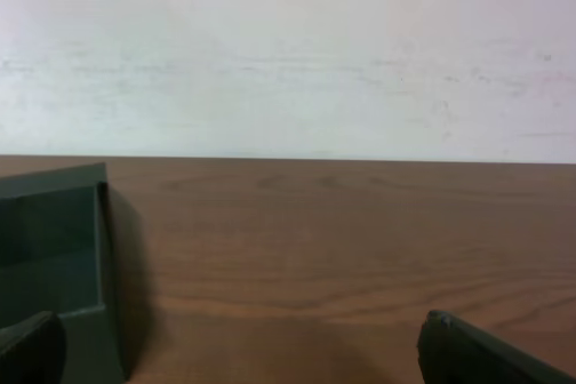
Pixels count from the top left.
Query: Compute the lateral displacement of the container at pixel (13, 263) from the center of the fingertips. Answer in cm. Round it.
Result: The lateral offset of the container at pixel (13, 263) from the gripper fingertips is 23 centimeters to the left.
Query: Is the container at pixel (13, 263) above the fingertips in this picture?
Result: Yes.
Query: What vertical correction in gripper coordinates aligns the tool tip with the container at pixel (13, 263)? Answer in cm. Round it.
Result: In the gripper frame, the vertical correction needed to align with the container at pixel (13, 263) is 14 centimeters down.
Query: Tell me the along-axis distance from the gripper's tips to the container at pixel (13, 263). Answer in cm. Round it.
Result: Along where the gripper points, the separation between its tips and the container at pixel (13, 263) is 25 centimeters.
